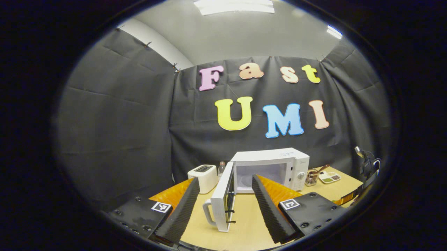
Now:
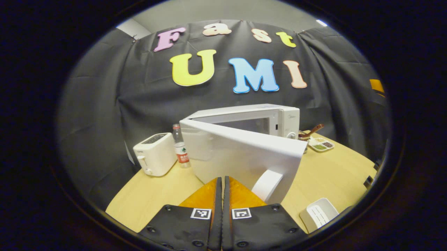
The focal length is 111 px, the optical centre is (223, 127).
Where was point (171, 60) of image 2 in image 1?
[216, 103]
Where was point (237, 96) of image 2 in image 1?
[268, 140]
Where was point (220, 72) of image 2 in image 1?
[256, 119]
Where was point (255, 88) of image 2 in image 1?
[283, 133]
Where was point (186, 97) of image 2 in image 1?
[228, 138]
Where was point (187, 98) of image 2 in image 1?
[229, 139]
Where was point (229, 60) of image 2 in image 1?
[263, 108]
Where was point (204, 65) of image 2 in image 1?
[243, 112]
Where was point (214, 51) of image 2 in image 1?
[251, 98]
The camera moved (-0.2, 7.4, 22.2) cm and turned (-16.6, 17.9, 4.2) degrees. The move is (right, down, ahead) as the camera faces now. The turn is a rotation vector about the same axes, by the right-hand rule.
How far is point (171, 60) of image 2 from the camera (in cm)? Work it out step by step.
In image 1: (216, 103)
Lens distortion: too large to triangulate
Estimated depth ≈ 62.7 cm
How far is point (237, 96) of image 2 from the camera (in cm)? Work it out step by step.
In image 1: (268, 140)
Lens distortion: too large to triangulate
Estimated depth ≈ 73.9 cm
